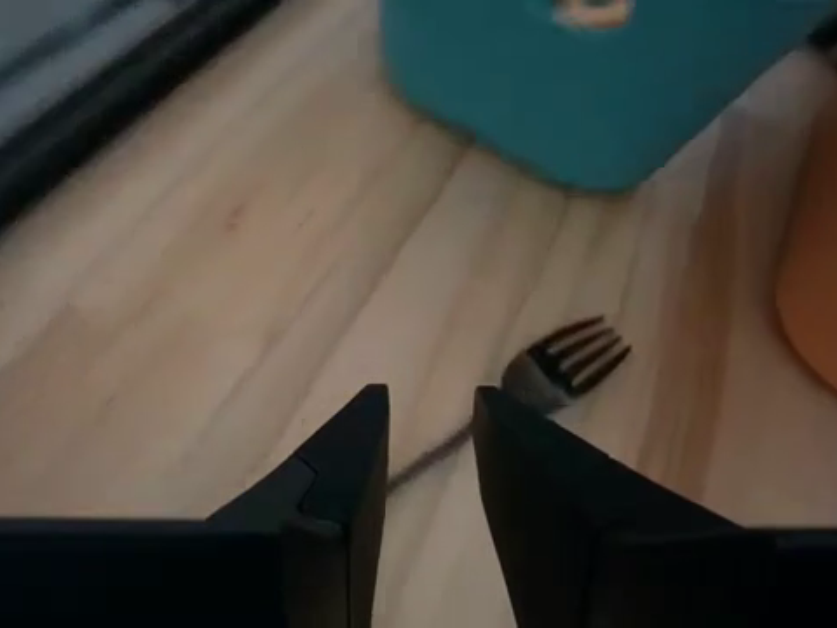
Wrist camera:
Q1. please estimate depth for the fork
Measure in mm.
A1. The camera sees the fork at a depth of 214 millimetres.

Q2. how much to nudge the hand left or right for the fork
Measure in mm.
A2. Laterally, the fork lies away from the gripper tips by 59 millimetres to the right.

